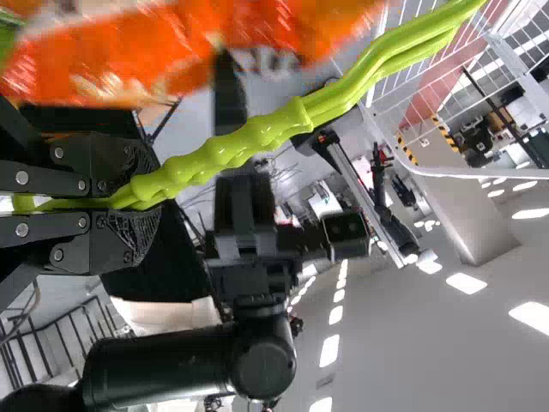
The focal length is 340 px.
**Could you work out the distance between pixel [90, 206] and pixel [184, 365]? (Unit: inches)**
9.3

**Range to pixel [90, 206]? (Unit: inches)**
5.9

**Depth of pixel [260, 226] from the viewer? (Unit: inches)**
9.7

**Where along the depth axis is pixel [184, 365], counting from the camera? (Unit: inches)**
12.9

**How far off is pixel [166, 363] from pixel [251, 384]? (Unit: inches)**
3.5

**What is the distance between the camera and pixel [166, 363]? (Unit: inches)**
12.9

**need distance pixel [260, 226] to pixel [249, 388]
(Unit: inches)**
6.5

